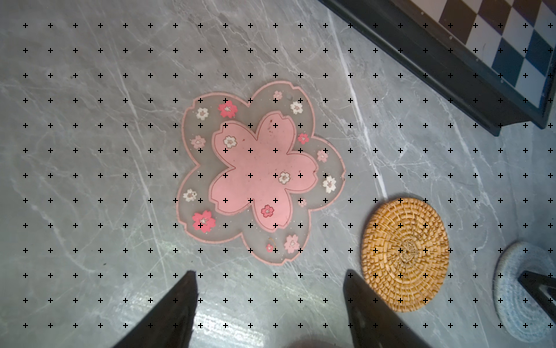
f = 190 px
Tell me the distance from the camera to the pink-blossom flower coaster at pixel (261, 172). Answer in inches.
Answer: 6.9 inches
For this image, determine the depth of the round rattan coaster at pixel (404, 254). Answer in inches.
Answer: 7.8 inches
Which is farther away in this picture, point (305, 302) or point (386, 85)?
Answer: Point (386, 85)
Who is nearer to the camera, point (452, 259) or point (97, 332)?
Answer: Point (97, 332)
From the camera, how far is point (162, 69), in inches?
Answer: 6.4 inches
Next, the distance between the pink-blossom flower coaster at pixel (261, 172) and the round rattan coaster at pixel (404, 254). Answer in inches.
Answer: 6.6 inches
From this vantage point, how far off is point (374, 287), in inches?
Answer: 7.5 inches
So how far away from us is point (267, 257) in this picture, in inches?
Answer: 6.9 inches
